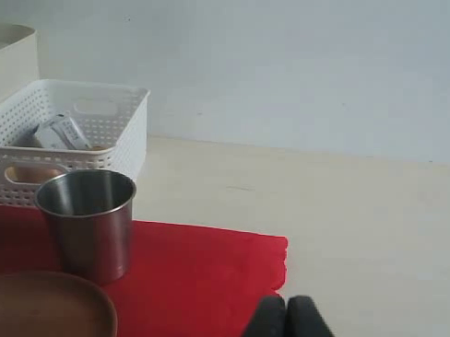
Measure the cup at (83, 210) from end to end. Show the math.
Actual span ≈ 9.2 cm
Edges: (77, 274), (87, 170)
Span in pixels = √((87 − 77)² + (274 − 170)²) = 104 px
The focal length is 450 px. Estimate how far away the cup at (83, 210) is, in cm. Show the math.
Distance = focal length × actual span / span in pixels = 450 × 9.2 / 104 = 39.8 cm
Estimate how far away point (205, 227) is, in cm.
46.4
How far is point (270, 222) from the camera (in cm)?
52.0
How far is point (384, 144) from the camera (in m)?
0.689
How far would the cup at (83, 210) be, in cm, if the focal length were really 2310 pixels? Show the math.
Distance = focal length × actual span / span in pixels = 2310 × 9.2 / 104 = 204.3 cm
